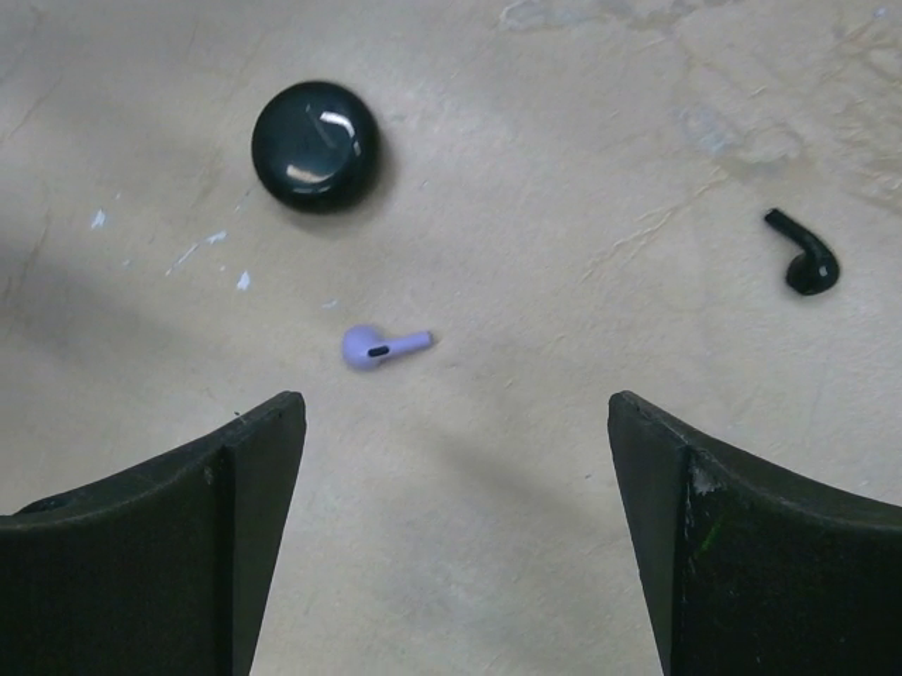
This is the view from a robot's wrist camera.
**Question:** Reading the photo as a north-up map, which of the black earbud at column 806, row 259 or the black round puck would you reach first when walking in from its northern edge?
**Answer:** the black round puck

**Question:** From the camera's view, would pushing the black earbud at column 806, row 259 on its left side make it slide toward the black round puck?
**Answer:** no

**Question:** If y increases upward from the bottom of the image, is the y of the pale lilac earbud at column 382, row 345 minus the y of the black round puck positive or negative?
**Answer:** negative

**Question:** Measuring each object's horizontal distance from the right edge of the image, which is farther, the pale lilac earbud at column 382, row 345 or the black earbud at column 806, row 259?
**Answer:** the pale lilac earbud

